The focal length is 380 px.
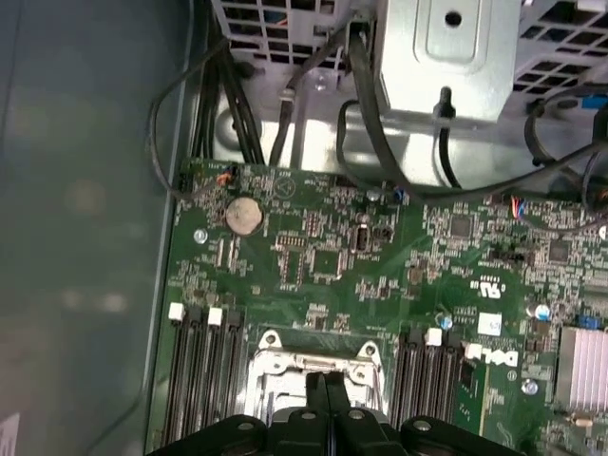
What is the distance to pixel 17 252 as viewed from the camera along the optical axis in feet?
0.331

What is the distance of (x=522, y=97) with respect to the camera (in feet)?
0.749

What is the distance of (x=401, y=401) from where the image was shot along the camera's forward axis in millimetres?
209

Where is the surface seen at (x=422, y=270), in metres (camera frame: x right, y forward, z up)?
(0.068, 0.214, -0.021)

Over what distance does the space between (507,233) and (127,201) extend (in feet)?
0.660

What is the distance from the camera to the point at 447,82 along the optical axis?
0.134 meters

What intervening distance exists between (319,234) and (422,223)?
59 millimetres

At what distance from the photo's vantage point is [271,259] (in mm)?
214

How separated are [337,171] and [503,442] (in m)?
0.183

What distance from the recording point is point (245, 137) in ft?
0.741

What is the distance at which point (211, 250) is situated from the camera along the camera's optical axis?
0.700 ft

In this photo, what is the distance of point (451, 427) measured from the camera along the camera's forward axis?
105mm

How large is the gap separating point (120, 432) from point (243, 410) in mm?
62

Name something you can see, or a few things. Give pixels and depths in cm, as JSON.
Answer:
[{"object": "metal cage", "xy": [446, 57], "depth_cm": 13.4}, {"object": "round silver coin battery", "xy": [244, 215], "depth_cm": 20.8}]

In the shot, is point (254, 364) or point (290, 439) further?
point (254, 364)

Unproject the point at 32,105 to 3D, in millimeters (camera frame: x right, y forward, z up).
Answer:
(-73, 100, 34)

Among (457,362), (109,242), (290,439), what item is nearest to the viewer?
(290,439)

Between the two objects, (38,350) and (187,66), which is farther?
(187,66)
